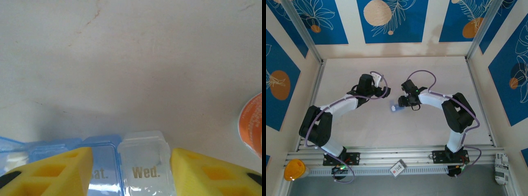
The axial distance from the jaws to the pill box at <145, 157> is 1.1 cm.
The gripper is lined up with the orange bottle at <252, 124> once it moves 6.4 cm to the right and 2.1 cm up.
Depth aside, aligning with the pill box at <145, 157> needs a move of 0.9 cm to the right and 1.3 cm down.
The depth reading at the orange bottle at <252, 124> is 8.5 cm.
